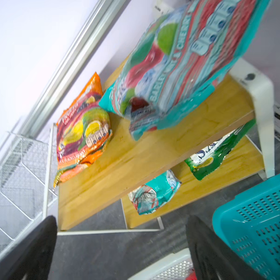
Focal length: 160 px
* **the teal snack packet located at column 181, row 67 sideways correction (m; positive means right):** +0.046
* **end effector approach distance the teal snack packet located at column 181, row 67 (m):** 0.063
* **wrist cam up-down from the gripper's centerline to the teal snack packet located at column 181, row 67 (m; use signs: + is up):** +0.076
